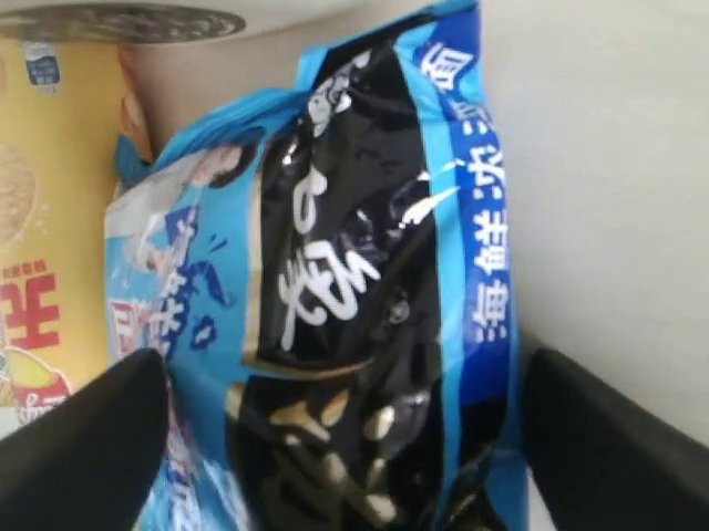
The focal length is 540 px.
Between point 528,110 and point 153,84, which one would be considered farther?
point 153,84

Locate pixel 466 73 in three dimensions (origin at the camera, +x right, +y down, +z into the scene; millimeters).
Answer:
(20, -29, 93)

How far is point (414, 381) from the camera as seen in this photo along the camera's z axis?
0.09 meters

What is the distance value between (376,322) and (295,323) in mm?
14

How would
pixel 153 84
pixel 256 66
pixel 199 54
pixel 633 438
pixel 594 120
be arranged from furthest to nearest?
pixel 153 84 > pixel 199 54 > pixel 256 66 > pixel 594 120 > pixel 633 438

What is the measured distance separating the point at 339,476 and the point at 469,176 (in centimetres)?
5.4

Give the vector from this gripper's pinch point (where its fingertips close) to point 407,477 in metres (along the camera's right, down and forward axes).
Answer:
(0.010, 0.007, -0.030)

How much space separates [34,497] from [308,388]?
0.134 ft

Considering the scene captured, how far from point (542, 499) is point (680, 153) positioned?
0.08 m

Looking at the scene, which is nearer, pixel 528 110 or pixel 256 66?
pixel 528 110

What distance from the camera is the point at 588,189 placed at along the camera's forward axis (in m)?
0.11

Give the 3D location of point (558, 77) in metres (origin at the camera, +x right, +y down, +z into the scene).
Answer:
(0.041, -0.032, 0.108)

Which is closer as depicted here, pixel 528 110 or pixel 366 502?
pixel 366 502

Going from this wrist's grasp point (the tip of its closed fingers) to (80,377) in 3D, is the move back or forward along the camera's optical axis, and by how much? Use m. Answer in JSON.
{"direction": "forward", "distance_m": 0.067}

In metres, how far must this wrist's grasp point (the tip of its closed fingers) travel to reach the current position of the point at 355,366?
0.03

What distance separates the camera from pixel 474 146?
91mm

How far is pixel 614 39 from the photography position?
0.10 metres

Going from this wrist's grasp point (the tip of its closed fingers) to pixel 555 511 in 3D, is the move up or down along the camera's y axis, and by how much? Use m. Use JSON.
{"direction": "down", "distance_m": 0.020}

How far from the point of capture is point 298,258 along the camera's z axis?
0.307ft

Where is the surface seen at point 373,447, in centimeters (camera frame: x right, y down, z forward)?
(0.3, 3.3, 8.9)

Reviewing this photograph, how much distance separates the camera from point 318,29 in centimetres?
15.0

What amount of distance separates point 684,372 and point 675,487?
3.7 centimetres

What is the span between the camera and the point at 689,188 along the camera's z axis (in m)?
0.10

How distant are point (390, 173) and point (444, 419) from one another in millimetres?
42

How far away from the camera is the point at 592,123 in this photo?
0.10m

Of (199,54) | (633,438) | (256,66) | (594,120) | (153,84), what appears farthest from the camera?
(153,84)

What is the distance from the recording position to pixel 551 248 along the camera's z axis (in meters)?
0.12
